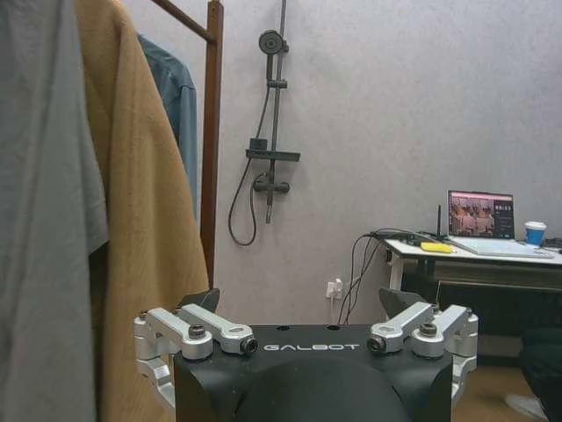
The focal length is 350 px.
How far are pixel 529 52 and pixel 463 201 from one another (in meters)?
0.884

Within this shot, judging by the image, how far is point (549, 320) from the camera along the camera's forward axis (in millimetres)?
1452

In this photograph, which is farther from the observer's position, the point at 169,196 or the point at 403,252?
the point at 403,252

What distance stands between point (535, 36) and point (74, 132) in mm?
2247

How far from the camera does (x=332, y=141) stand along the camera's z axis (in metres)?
1.841

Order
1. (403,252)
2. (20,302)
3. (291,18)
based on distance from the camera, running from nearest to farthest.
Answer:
1. (20,302)
2. (403,252)
3. (291,18)

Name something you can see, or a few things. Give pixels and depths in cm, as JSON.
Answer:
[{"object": "coat", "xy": [145, 229], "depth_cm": 41.6}]

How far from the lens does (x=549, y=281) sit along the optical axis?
4.781ft

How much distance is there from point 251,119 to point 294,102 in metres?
0.243

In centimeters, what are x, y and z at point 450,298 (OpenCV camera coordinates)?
(69.8, 34.2, 142.6)

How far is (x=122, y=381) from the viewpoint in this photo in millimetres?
380

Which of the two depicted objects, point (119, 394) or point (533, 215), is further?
point (533, 215)

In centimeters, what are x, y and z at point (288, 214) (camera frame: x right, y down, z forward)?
(3.2, -1.0, 188.8)

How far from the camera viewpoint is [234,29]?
1776 millimetres

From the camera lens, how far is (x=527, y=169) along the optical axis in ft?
6.087

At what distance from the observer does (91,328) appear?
40.2 centimetres

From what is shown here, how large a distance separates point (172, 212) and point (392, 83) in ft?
5.523

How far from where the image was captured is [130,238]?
0.401 meters
